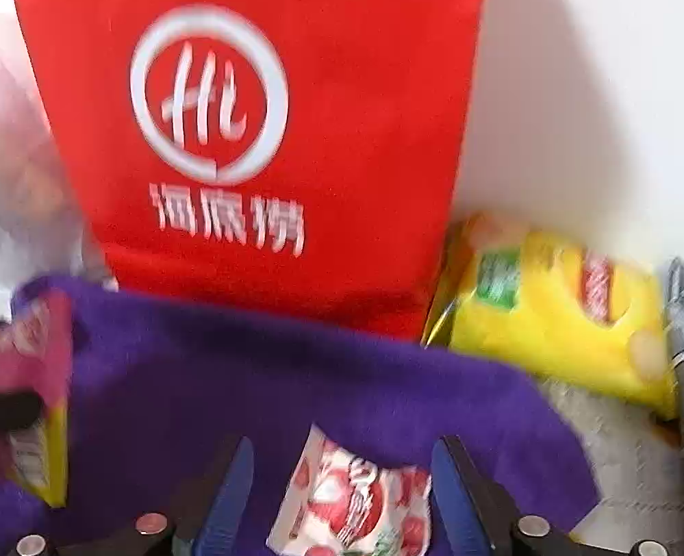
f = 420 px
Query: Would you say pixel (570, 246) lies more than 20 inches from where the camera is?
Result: No
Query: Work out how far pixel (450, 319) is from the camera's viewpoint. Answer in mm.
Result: Approximately 234 millimetres
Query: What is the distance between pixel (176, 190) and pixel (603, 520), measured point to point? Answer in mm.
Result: Approximately 293 millimetres
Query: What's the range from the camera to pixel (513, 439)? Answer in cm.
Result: Approximately 18.3 centimetres
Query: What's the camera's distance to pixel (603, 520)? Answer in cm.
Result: Approximately 17.1 centimetres
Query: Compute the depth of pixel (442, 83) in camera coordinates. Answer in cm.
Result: Approximately 13.6 centimetres
